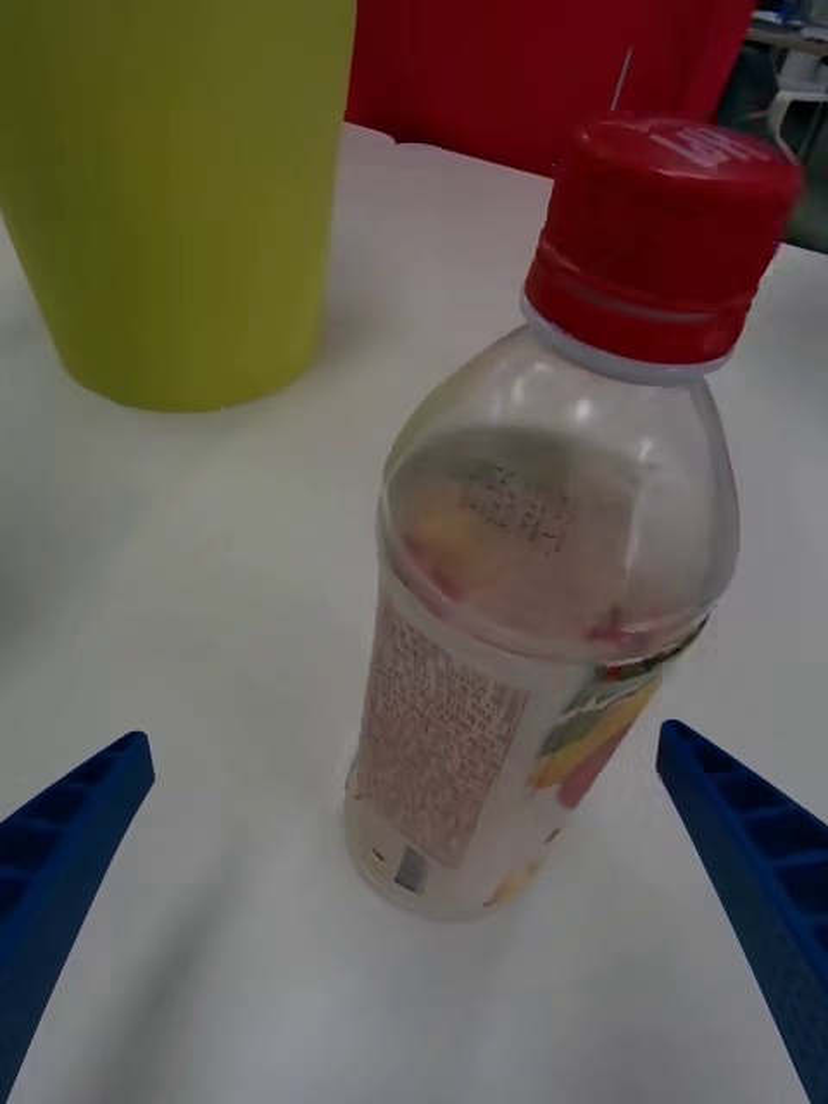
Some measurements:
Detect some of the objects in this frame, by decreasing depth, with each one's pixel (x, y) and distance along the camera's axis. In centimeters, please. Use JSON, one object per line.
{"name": "yellow-green bucket", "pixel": [168, 166], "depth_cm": 27.6}
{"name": "clear plastic bottle", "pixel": [558, 520], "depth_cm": 10.3}

